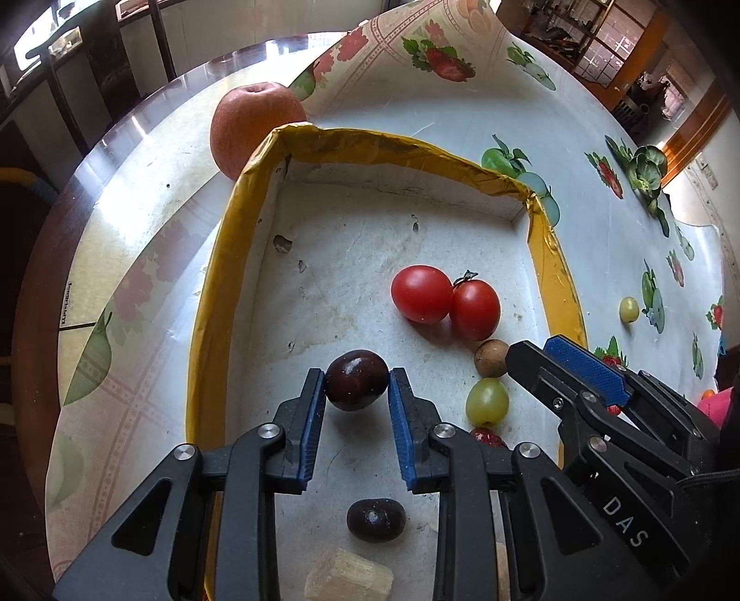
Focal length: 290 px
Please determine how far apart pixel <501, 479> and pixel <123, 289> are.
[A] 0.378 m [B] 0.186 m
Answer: [B]
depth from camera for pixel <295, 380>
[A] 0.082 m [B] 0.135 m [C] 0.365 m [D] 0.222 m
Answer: [B]
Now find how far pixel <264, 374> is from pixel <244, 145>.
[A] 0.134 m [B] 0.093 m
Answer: [A]
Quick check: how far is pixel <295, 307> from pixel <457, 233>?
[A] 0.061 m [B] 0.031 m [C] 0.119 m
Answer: [C]
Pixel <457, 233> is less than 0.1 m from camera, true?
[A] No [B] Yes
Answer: [A]
